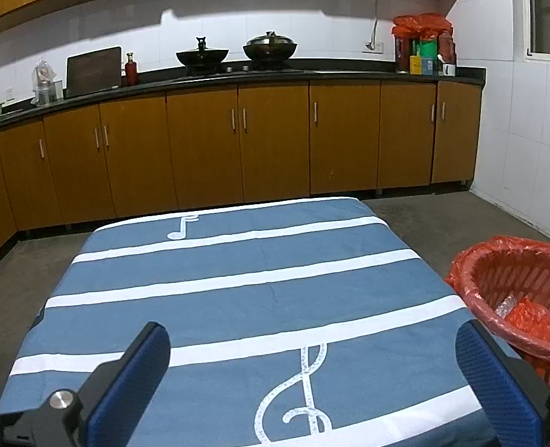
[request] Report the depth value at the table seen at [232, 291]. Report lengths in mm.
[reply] 441
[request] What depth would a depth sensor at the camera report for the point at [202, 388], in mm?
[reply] 297
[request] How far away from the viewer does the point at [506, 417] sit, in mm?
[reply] 63
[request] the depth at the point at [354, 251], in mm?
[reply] 516
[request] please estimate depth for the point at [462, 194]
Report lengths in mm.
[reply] 2148
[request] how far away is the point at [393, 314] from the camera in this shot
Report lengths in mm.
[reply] 374
